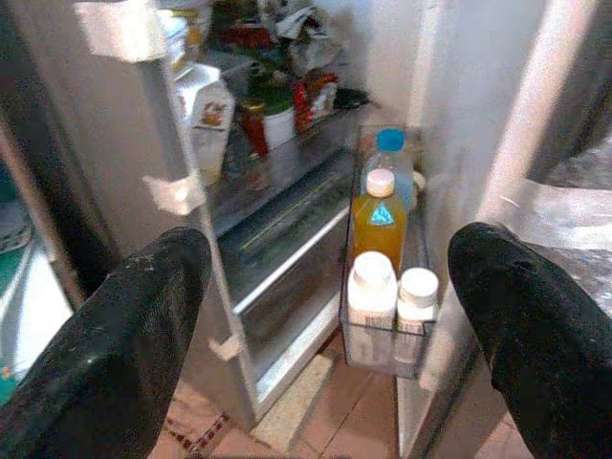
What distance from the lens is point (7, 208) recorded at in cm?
55.1

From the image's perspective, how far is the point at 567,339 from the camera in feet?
0.200

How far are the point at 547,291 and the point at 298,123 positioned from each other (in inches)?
27.66

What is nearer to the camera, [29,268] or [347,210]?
[29,268]

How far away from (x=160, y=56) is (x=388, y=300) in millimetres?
312

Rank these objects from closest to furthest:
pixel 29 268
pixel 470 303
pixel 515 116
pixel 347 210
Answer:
pixel 470 303 < pixel 515 116 < pixel 29 268 < pixel 347 210

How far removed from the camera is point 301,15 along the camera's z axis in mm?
688

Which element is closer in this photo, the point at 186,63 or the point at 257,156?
the point at 186,63

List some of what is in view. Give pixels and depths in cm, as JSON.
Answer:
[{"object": "orange bottle", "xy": [380, 215], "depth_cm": 42.8}, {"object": "blue-capped bottle", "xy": [390, 158], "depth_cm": 46.6}]

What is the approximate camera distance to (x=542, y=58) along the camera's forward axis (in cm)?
21.6

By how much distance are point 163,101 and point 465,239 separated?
287 mm

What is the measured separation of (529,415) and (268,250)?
0.627 meters

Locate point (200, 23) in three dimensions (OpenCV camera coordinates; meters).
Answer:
(-0.176, -0.328, 0.612)

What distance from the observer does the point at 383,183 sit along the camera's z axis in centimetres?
42.2

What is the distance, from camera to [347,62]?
79.3 centimetres

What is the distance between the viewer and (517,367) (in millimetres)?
72

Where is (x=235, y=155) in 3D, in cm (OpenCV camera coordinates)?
(-11.9, -11.8, 61.4)

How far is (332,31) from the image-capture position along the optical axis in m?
0.713
